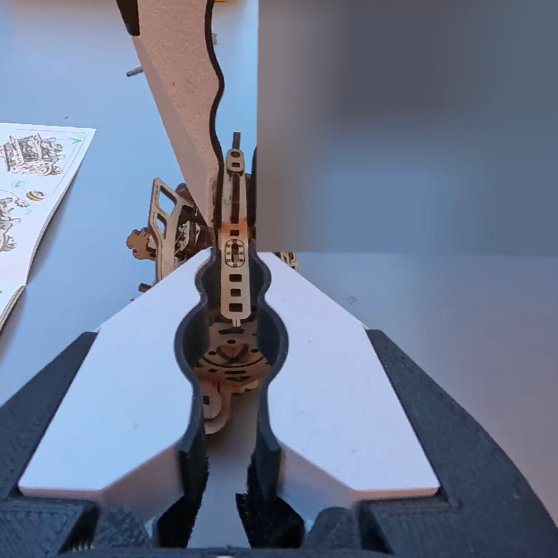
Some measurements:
Seen from the camera, the strip seen at column 235, row 276 lies at a depth of 141 millimeters.
Measured point to point, the spot at column 190, row 83 and the strip seen at column 235, row 276 are 60 millimeters apart.
The range from the camera to the spot at column 355, row 402 is 79 millimeters.
As the crow flies, the spot at column 355, row 402 to the spot at column 52, row 270 is 209 millimeters.
Taking depth into account, the spot at column 509, row 465 and the spot at column 102, row 60 are 436 millimeters apart.
